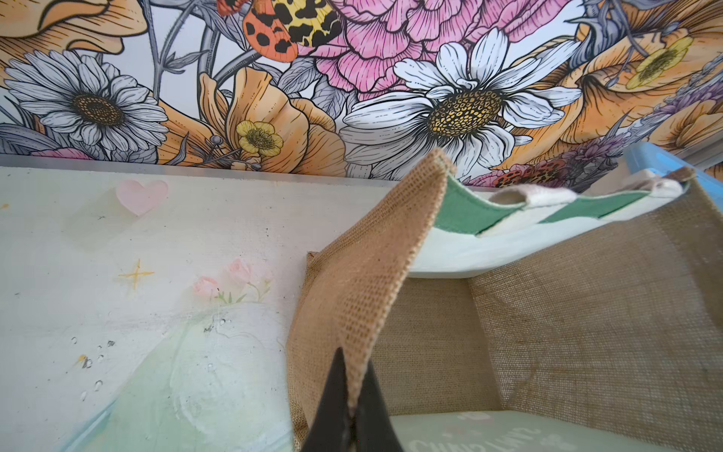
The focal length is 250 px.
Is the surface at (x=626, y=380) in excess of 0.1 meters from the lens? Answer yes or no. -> Yes
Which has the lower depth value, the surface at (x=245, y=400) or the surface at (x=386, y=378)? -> The closer one is the surface at (x=245, y=400).
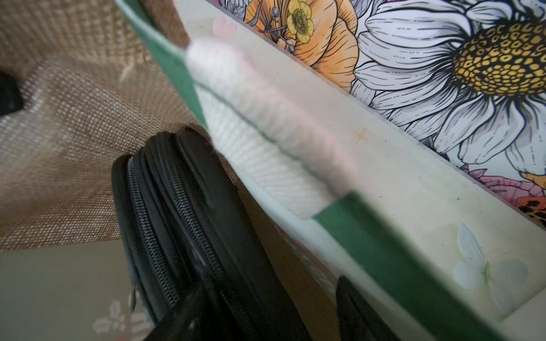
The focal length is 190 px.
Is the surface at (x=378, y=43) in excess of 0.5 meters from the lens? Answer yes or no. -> No
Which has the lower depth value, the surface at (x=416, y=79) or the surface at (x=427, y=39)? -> The closer one is the surface at (x=427, y=39).
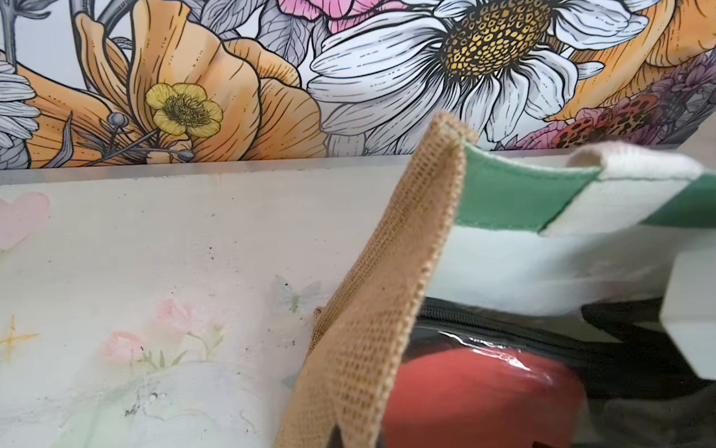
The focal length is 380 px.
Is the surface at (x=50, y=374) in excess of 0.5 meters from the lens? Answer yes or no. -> No
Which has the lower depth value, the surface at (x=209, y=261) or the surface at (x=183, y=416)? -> The closer one is the surface at (x=183, y=416).
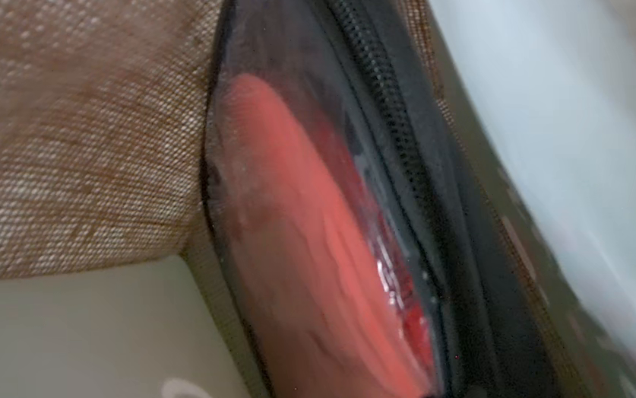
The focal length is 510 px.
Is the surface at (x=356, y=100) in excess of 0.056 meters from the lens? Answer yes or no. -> Yes
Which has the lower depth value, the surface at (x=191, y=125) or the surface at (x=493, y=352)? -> The closer one is the surface at (x=493, y=352).
